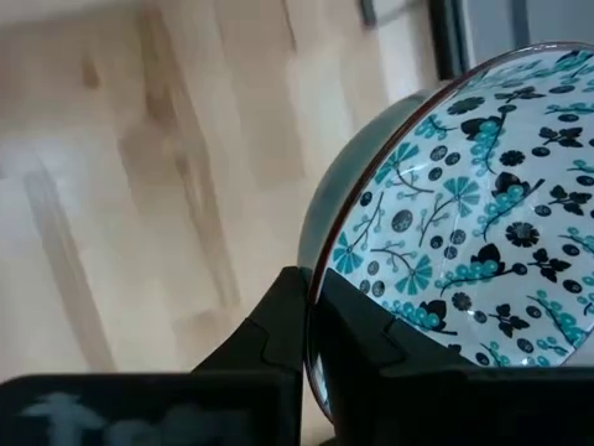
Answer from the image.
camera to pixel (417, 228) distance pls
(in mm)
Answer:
approx. 157 mm
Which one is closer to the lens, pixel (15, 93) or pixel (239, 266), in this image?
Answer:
pixel (15, 93)
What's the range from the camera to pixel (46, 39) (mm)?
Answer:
approx. 248 mm
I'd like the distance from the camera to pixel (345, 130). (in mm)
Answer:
approx. 333 mm
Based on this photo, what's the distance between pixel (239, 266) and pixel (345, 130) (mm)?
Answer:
approx. 140 mm
